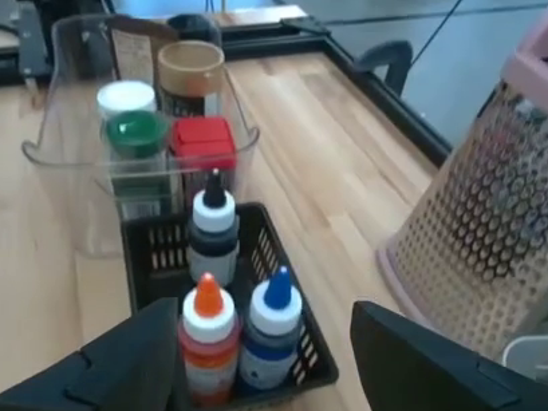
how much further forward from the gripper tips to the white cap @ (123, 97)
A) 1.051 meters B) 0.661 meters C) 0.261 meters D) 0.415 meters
C
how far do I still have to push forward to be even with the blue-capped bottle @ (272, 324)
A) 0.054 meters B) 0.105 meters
B
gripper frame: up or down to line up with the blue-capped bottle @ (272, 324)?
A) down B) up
A
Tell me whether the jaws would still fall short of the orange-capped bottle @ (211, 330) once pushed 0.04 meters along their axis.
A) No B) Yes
B
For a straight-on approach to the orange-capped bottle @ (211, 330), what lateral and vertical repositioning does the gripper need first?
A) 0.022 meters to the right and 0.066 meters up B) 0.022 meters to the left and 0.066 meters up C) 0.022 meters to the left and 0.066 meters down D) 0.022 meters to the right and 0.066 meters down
C
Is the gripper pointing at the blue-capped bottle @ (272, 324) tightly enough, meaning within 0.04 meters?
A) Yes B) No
B
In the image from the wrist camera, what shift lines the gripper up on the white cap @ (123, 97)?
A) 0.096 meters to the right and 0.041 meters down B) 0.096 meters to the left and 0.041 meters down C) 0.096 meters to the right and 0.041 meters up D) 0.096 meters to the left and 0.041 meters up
D
